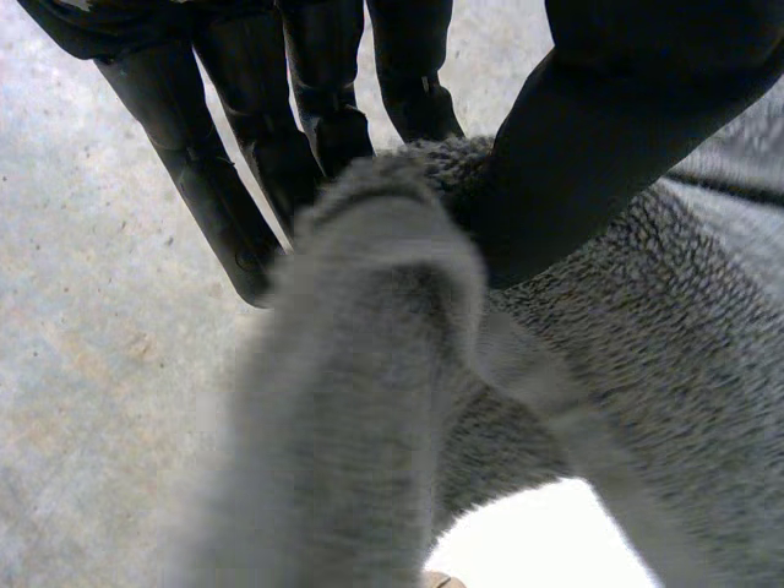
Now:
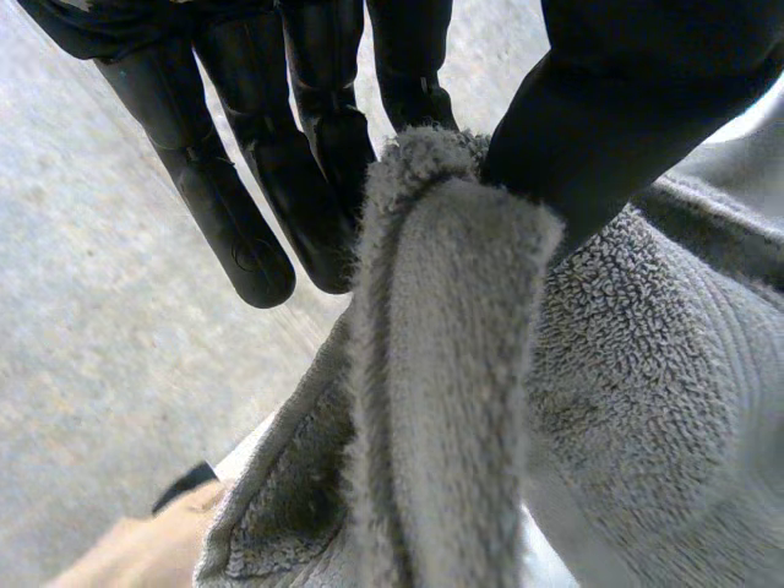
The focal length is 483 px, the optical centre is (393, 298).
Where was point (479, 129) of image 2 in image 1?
hidden
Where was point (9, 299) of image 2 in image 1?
[197, 387]
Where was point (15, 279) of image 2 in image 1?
[201, 369]
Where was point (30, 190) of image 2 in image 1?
[209, 286]
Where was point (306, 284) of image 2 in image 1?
hidden
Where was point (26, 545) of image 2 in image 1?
out of view
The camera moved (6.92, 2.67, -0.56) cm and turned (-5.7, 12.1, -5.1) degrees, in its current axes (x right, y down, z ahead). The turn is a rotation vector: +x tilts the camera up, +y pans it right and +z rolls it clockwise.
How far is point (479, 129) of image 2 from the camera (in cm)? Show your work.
In image 1: hidden, so can't triangulate
Estimated depth ≈ 87.4 cm
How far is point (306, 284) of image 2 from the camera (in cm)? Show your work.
In image 1: hidden, so can't triangulate
Estimated depth ≈ 72.1 cm
